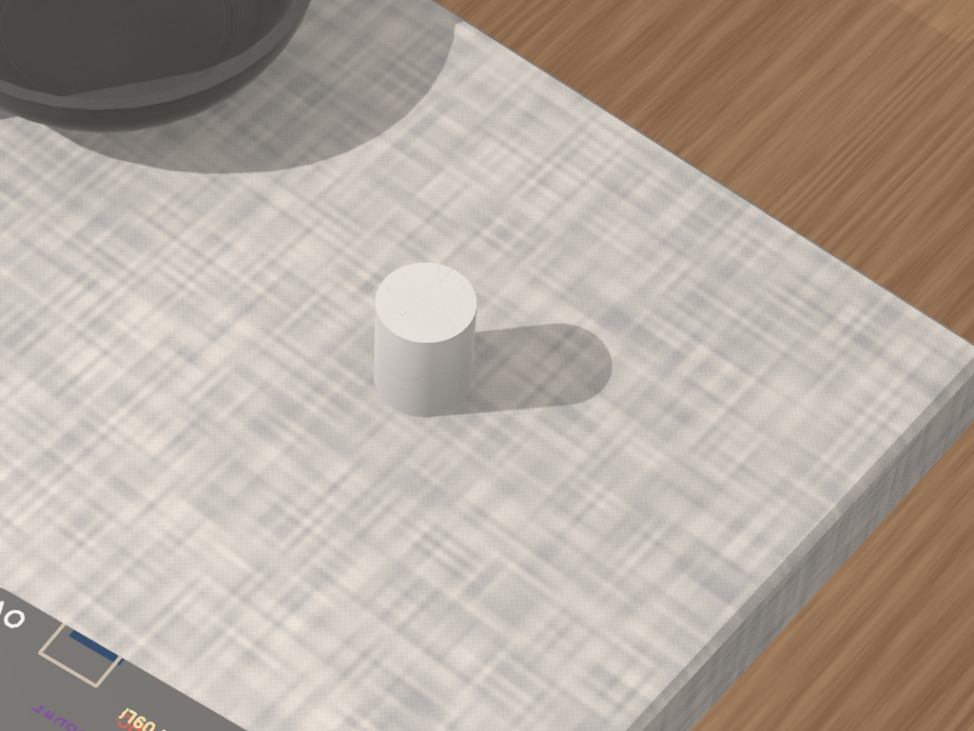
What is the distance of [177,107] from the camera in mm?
710

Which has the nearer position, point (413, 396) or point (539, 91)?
point (413, 396)

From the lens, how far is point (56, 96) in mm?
706

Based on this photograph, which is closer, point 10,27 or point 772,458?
point 772,458

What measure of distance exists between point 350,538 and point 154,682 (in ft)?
0.175

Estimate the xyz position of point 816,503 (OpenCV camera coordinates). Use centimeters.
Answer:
(7.0, 2.9, 68.4)

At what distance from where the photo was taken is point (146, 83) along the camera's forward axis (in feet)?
2.436

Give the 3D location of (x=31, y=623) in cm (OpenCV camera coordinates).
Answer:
(-9.3, 5.3, 65.8)

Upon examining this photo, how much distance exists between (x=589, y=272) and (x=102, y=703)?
152 millimetres

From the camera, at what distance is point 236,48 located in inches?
29.40

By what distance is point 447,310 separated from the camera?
0.678 m

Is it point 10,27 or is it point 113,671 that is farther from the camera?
point 10,27

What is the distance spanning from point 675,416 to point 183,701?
0.126 m

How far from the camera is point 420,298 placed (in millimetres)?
679

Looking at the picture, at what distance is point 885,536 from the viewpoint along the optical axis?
5.695ft

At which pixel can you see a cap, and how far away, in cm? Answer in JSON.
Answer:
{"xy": [424, 339], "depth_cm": 67.3}

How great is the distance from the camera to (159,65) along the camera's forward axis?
0.746 meters

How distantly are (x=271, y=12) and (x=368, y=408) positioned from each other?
4.24 inches
